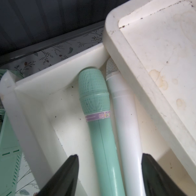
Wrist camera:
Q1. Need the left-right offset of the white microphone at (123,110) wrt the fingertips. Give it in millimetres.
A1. 20 mm to the right

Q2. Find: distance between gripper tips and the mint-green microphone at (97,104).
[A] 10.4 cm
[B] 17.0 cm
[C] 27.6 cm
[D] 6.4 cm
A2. [D]

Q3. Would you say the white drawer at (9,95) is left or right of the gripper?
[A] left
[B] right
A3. [A]

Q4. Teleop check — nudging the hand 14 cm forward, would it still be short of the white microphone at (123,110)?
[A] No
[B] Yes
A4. [A]

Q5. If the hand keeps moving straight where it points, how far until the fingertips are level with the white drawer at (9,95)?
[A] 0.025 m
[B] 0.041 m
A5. [B]

